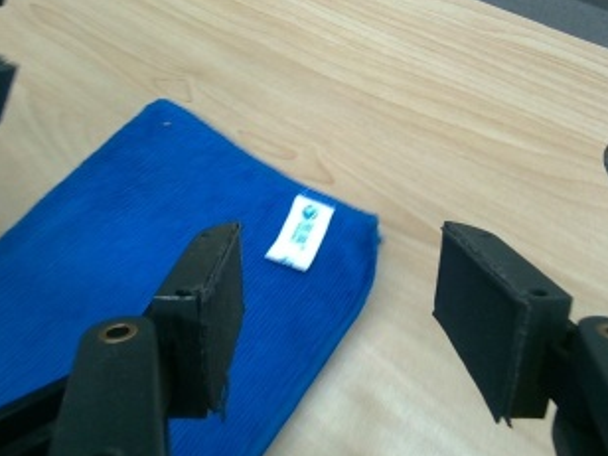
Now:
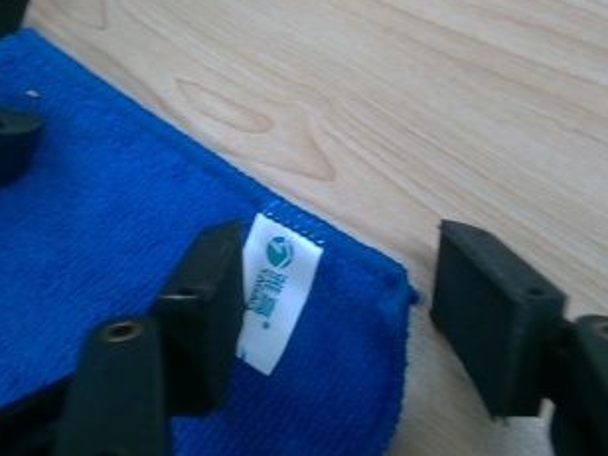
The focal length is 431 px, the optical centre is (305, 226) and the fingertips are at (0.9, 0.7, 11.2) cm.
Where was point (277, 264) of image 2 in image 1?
[308, 218]
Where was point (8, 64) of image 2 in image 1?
[154, 112]
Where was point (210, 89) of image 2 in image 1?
[258, 136]
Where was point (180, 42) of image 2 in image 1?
[239, 110]
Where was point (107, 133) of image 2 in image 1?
[207, 151]
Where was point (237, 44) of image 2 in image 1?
[272, 111]
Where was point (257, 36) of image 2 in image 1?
[283, 106]
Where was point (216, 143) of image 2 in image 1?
[268, 162]
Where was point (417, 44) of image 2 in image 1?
[376, 111]
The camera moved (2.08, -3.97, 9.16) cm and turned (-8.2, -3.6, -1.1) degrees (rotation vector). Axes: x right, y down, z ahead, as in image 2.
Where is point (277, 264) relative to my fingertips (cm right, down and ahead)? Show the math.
Match in image 1: (308, 218)
Lens distortion: small
Corrected for the turn = (308, 218) rotated by (8.2, 3.6, 1.1) degrees = (336, 156)
Parallax in y = 156 - 264 = -108 px
Pixels from centre = 156 - 226 = -70 px
Depth = (focal length * move down - pixels from centre * move ahead) / parallax = (431 * (-3.97) - (-70) * 9.16) / (-108) = (-1711.07 - (-641.2)) / (-108) = -1069.87 / (-108) = 9.9 cm
Right of the camera = (x - centre x) * depth / focal length = (277 - 305) * 9.9 / 431 = -0.6 cm
Down from the camera = (y - centre y) * depth / focal length = (264 - 226) * 9.9 / 431 = 0.9 cm
Offset = (right, down, depth) - fingertips = (-0.6, 0.9, 9.9) - (0.9, 0.7, 11.2) = (-1.5, 0.2, -1.3) cm
If I closed now, would that point be between the fingertips? yes
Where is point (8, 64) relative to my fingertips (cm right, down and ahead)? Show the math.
Match in image 1: (154, 112)
Lens distortion: small
Corrected for the turn = (154, 112) rotated by (8.2, 3.6, 1.1) degrees = (180, 43)
Parallax in x = 180 - 8 = 172 px
Pixels from centre = 180 - 305 = -125 px
Depth = (focal length * move right - pixels from centre * move ahead) / parallax = (431 * 2.08 - (-125) * 9.16) / 172 = (896.48 - (-1145)) / 172 = 2041.48 / 172 = 11.9 cm
Right of the camera = (x - centre x) * depth / focal length = (8 - 305) * 11.9 / 431 = -8.2 cm
Down from the camera = (y - centre y) * depth / focal length = (64 - 226) * 11.9 / 431 = -4.5 cm
Offset = (right, down, depth) - fingertips = (-8.2, -4.5, 11.9) - (0.9, 0.7, 11.2) = (-9.1, -5.2, 0.7) cm
If I closed now, would that point be between the fingertips? no
